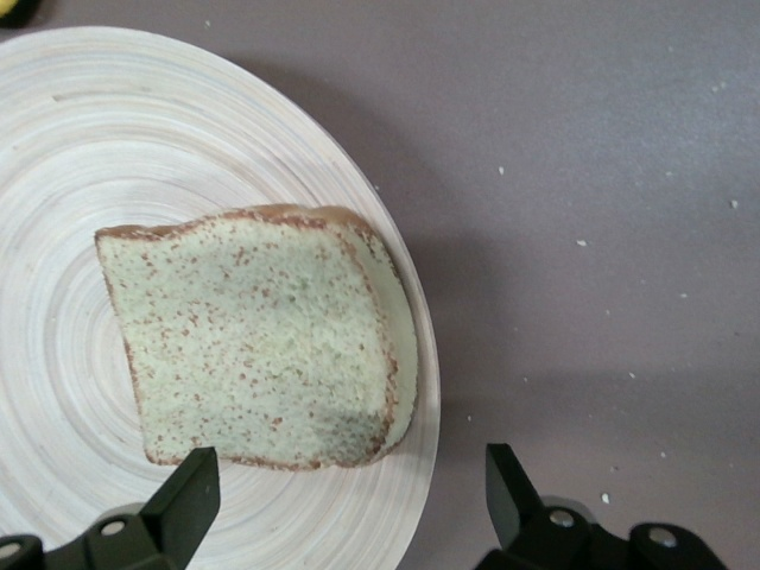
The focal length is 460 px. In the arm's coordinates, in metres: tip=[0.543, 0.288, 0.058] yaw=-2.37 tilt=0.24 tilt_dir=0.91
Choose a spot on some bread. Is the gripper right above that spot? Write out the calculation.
Bread: pixel (255, 339)
Spot straight below the gripper: (361, 439)
Offset right in the image ≈ -0.046 m
Offset up in the image ≈ 0.034 m
Image right, in the arm's axes = (cos(yaw), sin(yaw)) = (cos(-2.37), sin(-2.37)) = (-0.717, -0.697)
Image up, in the arm's axes = (-sin(yaw), cos(yaw)) = (0.697, -0.717)
Move = offset right × image right + offset up × image up = -0.046 × (-0.717, -0.697) + 0.034 × (0.697, -0.717) = (0.057, 0.008) m
Target = tip + move = (0.543, 0.288) + (0.057, 0.008) = (0.600, 0.296) m
Length of the move = √(0.057² + 0.008²) = 0.058 m
Lined up (within 0.02 m)? 0.058 ≥ 0.02, so no
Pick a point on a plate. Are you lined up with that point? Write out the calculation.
Plate: pixel (71, 156)
Spot straight below the gripper: (361, 439)
Offset right in the image ≈ -0.147 m
Offset up in the image ≈ 0.113 m
Image right, in the arm's axes = (cos(yaw), sin(yaw)) = (cos(-2.37), sin(-2.37)) = (-0.717, -0.697)
Image up, in the arm's axes = (-sin(yaw), cos(yaw)) = (0.697, -0.717)
Move = offset right × image right + offset up × image up = -0.147 × (-0.717, -0.697) + 0.113 × (0.697, -0.717) = (0.184, 0.021) m
Target = tip + move = (0.543, 0.288) + (0.184, 0.021) = (0.727, 0.309) m
Length of the move = √(0.184² + 0.021²) = 0.185 m
Lined up (within 0.02 m)? 0.185 ≥ 0.02, so no
